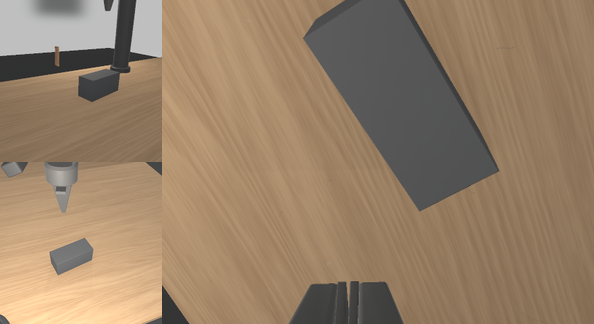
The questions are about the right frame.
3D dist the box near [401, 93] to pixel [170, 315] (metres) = 1.311
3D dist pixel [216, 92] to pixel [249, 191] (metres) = 0.079
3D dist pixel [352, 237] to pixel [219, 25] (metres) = 0.182
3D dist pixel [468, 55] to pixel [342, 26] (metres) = 0.102
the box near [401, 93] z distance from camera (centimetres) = 27.3
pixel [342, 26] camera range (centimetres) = 25.7
